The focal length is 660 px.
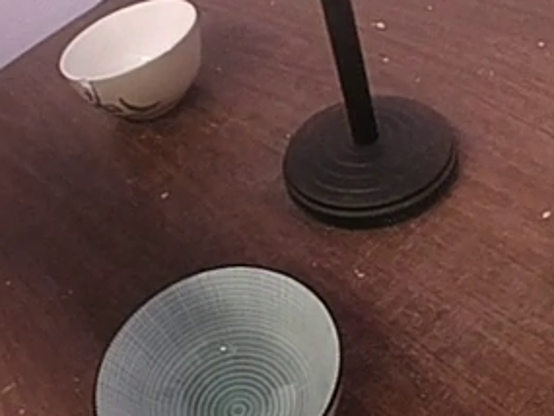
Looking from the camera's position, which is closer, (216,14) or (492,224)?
(492,224)

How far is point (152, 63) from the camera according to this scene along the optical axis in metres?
0.469

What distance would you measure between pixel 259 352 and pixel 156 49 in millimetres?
329

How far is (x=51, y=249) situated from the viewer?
0.446 metres

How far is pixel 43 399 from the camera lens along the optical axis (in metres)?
0.353

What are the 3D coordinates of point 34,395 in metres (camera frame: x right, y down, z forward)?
(-0.142, 0.109, 0.357)

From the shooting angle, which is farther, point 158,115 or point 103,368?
point 158,115

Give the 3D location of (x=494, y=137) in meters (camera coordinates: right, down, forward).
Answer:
(0.142, -0.047, 0.413)

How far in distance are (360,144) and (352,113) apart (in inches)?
0.91

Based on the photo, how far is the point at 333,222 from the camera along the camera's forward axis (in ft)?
1.284

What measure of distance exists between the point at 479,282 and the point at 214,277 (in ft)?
0.457

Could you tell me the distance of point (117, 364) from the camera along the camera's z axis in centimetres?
29.2

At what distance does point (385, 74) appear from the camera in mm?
490

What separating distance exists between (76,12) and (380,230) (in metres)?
0.577

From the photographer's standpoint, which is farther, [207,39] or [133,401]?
[207,39]

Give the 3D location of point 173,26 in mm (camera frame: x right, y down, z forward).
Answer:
(-85, -151, 528)

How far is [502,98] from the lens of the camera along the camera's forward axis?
43.8cm

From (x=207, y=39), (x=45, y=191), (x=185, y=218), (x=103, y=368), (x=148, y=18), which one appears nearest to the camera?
(x=103, y=368)

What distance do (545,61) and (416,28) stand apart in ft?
0.382

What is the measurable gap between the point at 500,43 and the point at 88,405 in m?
0.391

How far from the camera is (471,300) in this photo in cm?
33.1

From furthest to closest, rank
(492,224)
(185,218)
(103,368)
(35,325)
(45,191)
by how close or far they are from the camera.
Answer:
(45,191) → (185,218) → (35,325) → (492,224) → (103,368)

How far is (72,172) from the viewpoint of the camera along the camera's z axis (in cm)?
50.5
